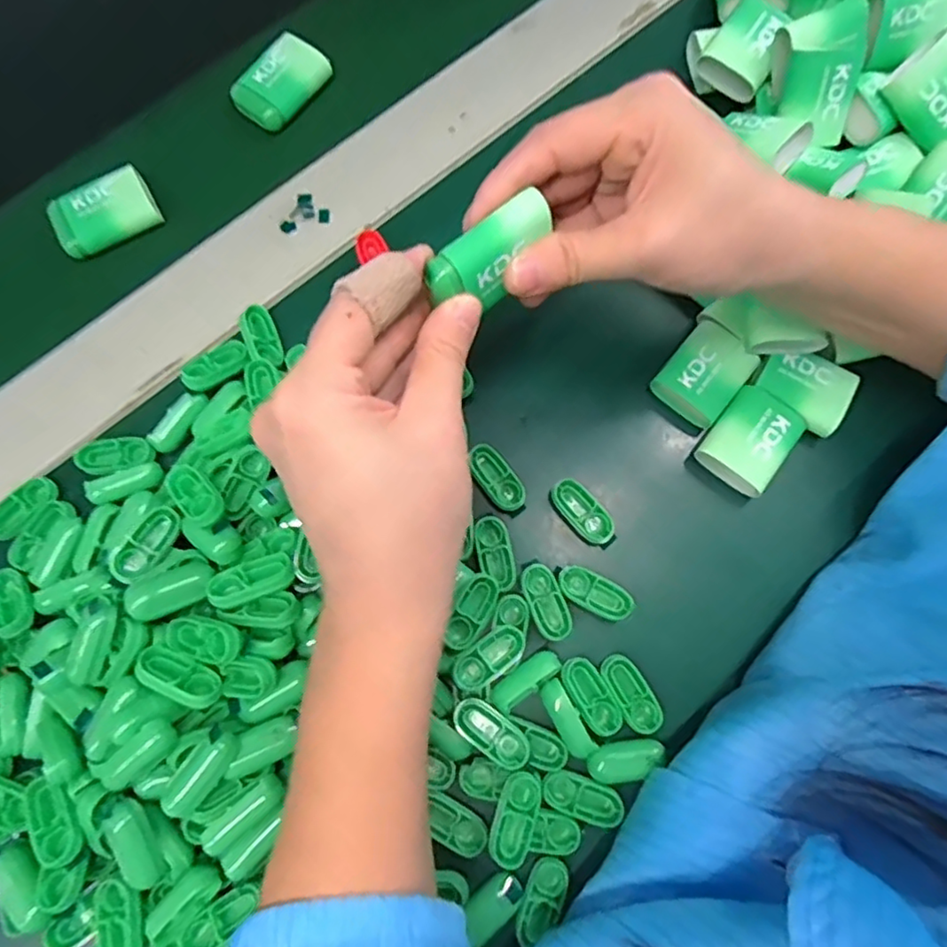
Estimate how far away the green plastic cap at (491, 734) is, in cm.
25.7
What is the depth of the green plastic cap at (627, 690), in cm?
26.9
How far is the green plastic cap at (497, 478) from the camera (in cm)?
29.1
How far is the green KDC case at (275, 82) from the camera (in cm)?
34.3
